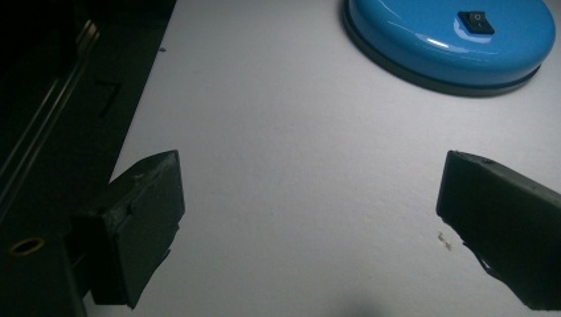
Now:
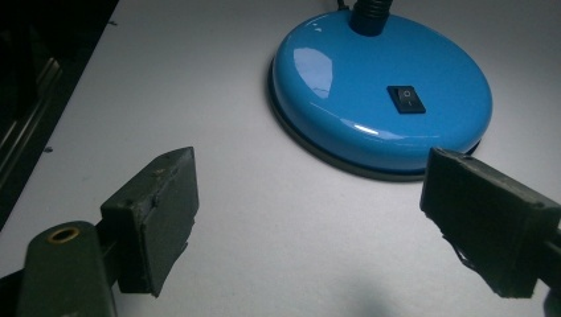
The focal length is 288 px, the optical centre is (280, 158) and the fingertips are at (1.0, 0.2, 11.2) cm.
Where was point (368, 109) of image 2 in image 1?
[441, 26]
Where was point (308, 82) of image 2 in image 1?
[386, 5]
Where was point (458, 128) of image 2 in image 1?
[523, 48]
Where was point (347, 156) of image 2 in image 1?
[418, 69]
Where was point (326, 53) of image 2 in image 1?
out of view
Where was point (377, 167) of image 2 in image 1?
[446, 80]
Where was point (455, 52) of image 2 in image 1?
out of view
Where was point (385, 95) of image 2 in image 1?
[457, 17]
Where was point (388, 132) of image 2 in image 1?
[458, 47]
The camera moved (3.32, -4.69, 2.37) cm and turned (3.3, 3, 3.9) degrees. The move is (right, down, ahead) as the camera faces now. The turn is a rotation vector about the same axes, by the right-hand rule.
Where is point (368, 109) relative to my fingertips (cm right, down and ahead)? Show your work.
Match in image 1: (441, 26)
Lens distortion: small
Without the rotation = (441, 26) rotated by (-3.3, -3, -3.9) degrees = (410, 39)
Disparity in y = 39 - 109 = -70 px
Pixels from centre = 39 - 158 = -119 px
Depth = (focal length * move down - pixels from centre * move ahead) / disparity = (288 * (-4.69) - (-119) * 2.37) / (-70) = (-1350.72 - (-282.03)) / (-70) = -1068.69 / (-70) = 15.3 cm
Right of the camera = (x - centre x) * depth / focal length = (368 - 280) * 15.3 / 288 = 4.7 cm
Down from the camera = (y - centre y) * depth / focal length = (109 - 158) * 15.3 / 288 = -2.6 cm
From the fingertips = (right, down, depth) - fingertips = (4.7, -2.6, 15.3) - (1.0, 0.2, 11.2) = (3.7, -2.8, 4.1) cm
Is that point where the fingertips would close? no
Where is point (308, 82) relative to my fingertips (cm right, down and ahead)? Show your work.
Match in image 1: (386, 5)
Lens distortion: small
Without the rotation = (386, 5) rotated by (-3.3, -3, -3.9) degrees = (357, 22)
Disparity in y = 22 - 82 = -60 px
Pixels from centre = 22 - 158 = -136 px
Depth = (focal length * move down - pixels from centre * move ahead) / disparity = (288 * (-4.69) - (-136) * 2.37) / (-60) = (-1350.72 - (-322.32)) / (-60) = -1028.4 / (-60) = 17.1 cm
Right of the camera = (x - centre x) * depth / focal length = (308 - 280) * 17.1 / 288 = 1.7 cm
Down from the camera = (y - centre y) * depth / focal length = (82 - 158) * 17.1 / 288 = -4.5 cm
From the fingertips = (right, down, depth) - fingertips = (1.7, -4.5, 17.1) - (1.0, 0.2, 11.2) = (0.7, -4.7, 5.9) cm
Is that point where the fingertips would close? no
